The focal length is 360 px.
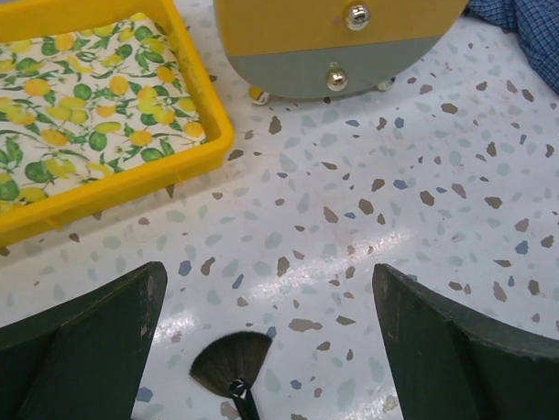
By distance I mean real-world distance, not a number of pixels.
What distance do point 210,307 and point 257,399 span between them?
9.2 centimetres

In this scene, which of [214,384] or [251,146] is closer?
[214,384]

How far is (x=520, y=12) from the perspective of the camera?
454 mm

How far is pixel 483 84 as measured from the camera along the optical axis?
1.482 ft

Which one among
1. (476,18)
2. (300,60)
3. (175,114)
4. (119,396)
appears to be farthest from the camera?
(476,18)

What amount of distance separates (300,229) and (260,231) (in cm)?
4.1

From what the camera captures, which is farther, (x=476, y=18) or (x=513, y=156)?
(x=476, y=18)

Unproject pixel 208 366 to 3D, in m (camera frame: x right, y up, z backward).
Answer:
(-0.062, -0.136, -0.311)

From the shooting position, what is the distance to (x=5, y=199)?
312mm

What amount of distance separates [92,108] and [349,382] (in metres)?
0.374

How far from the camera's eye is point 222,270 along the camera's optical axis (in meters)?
0.352

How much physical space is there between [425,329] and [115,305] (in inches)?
3.43

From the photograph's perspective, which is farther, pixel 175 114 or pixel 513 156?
pixel 513 156

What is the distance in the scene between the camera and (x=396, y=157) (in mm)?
407

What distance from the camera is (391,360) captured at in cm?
12.2

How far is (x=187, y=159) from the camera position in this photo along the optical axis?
0.326m

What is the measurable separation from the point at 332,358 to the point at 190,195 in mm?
214

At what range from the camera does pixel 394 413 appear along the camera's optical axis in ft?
1.030

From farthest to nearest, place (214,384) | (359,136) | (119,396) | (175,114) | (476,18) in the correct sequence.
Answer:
(476,18), (359,136), (175,114), (214,384), (119,396)

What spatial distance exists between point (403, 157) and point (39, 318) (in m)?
0.388

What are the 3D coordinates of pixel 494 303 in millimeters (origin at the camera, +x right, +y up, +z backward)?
(218, -94, -353)

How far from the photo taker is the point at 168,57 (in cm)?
42.1

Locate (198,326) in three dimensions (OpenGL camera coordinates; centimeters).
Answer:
(-7.5, -10.8, -33.3)
